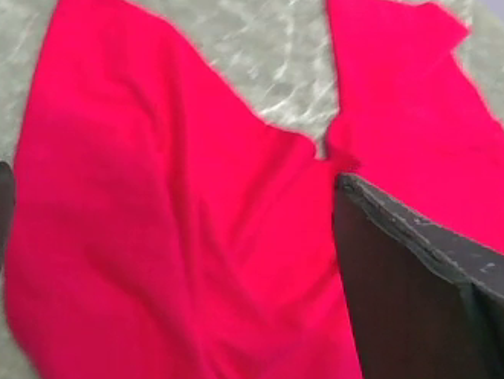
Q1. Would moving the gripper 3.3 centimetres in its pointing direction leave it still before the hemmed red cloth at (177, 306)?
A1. yes

